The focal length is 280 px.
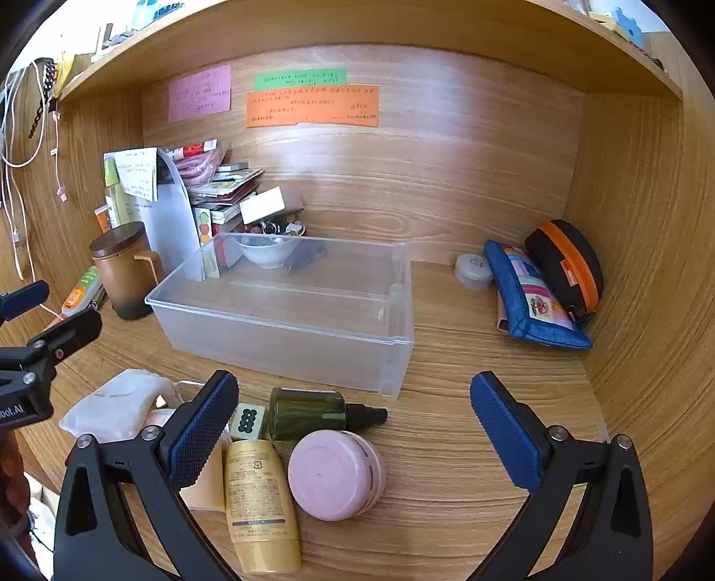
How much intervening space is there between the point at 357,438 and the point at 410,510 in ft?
0.26

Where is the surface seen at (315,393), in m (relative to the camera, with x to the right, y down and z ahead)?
(-0.028, 0.072, 0.197)

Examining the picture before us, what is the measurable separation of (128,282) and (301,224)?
0.27 metres

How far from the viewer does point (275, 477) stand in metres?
0.15

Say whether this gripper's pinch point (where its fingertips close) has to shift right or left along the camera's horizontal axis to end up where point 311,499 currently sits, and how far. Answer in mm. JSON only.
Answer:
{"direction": "left", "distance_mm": 27}

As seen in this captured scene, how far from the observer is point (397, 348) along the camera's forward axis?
19.8cm

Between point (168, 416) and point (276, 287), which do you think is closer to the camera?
point (168, 416)

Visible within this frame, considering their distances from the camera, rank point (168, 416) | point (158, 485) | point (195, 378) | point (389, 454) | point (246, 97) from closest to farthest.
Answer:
point (158, 485) → point (168, 416) → point (389, 454) → point (195, 378) → point (246, 97)

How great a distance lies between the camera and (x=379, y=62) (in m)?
0.28

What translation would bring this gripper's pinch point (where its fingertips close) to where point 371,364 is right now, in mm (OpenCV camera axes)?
(14, 17, 87)

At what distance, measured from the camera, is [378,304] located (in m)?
0.35

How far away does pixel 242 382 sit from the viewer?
24.5 centimetres

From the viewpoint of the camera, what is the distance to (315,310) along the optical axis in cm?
33.8

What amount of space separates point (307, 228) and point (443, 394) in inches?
13.10

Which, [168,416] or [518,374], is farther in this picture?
[518,374]

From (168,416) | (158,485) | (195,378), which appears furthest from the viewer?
(195,378)

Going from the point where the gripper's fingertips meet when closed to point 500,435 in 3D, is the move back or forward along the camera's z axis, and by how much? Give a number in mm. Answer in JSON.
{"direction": "back", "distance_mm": 55}

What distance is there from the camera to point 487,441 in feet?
0.65

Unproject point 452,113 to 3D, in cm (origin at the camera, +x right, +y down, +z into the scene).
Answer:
(14.0, -25.6, 30.6)

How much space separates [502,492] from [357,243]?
303mm

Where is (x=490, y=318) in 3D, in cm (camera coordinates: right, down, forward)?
(18.5, 2.9, 33.8)

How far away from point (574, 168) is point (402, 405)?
42.9 cm

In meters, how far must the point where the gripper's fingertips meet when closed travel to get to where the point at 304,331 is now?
0.08

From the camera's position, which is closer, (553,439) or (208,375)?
(553,439)

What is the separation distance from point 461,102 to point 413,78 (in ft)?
0.24

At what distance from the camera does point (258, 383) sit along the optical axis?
0.808ft

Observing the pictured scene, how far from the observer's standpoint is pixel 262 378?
0.824ft
